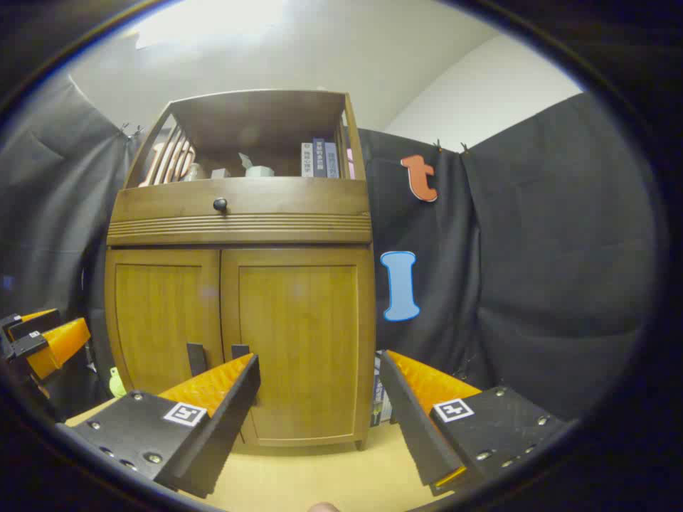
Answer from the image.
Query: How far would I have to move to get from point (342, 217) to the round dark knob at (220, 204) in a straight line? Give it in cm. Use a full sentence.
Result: Measured point to point, point (342, 217) and the round dark knob at (220, 204) are 23.3 centimetres apart.
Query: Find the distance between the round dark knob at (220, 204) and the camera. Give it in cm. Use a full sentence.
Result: Relative to the camera, the round dark knob at (220, 204) sits at a depth of 36.6 centimetres.
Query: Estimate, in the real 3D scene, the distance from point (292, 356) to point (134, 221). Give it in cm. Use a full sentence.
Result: From point (292, 356) to point (134, 221) it is 45.9 centimetres.
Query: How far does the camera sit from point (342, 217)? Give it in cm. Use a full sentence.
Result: The range from the camera to point (342, 217) is 43.5 centimetres.
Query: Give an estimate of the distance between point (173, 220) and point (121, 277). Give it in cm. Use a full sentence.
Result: The segment joining point (173, 220) and point (121, 277) has a length of 19.4 centimetres.
